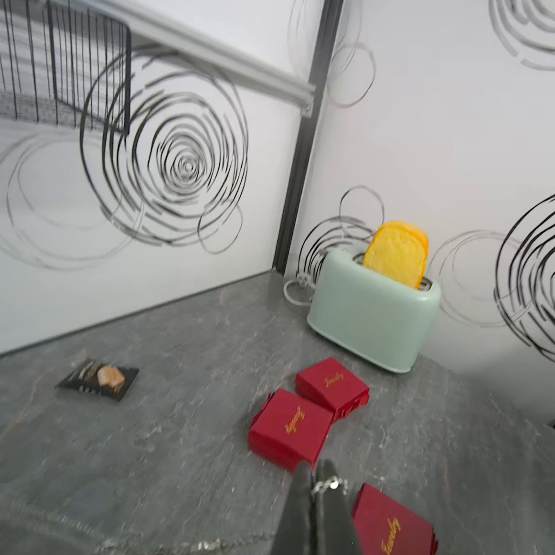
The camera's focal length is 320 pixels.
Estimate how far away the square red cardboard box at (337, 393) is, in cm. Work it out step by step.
Real size: about 9.0 cm
Opposite edges: (307, 368), (355, 408)
Apparent size = sqrt((355 - 307)^2 + (408 - 368)^2) = 62 px
Depth = focal length * real size / apparent size = 320 * 9.0 / 62 = 46.5 cm
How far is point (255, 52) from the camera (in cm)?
59.4
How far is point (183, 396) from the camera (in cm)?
44.8
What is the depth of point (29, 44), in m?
0.351
